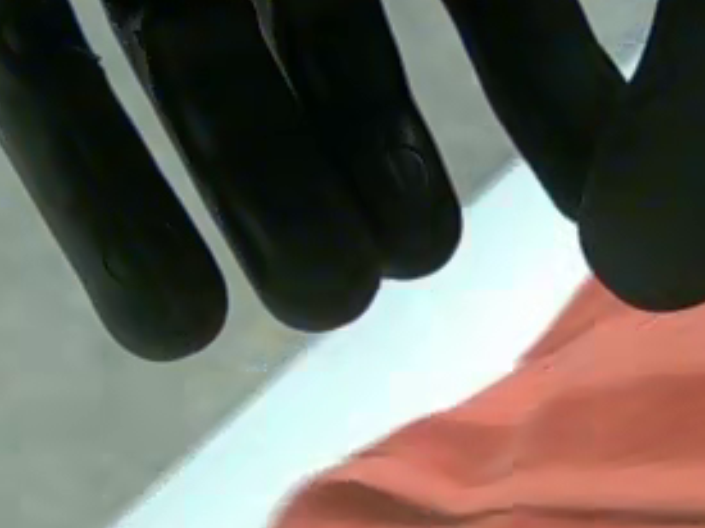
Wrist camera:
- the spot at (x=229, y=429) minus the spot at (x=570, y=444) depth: 34.3 cm.
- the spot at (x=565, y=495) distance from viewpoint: 37.0 cm.
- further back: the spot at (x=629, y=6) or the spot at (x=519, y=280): The spot at (x=629, y=6).
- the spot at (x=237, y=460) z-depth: 67.3 cm.
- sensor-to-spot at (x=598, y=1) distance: 83.4 cm.
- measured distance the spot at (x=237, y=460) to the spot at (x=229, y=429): 6.8 cm.
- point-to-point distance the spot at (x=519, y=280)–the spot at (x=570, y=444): 20.6 cm.
